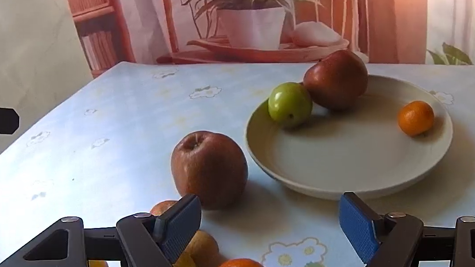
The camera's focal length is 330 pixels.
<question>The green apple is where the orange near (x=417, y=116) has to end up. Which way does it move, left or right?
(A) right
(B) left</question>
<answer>B</answer>
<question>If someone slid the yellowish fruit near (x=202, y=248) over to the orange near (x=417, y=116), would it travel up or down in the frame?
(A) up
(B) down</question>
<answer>A</answer>
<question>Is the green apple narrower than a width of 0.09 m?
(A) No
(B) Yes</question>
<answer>B</answer>
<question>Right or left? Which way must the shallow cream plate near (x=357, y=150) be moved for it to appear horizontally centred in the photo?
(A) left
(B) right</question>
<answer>A</answer>
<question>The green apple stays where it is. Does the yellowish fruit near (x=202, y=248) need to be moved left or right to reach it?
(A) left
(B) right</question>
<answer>B</answer>
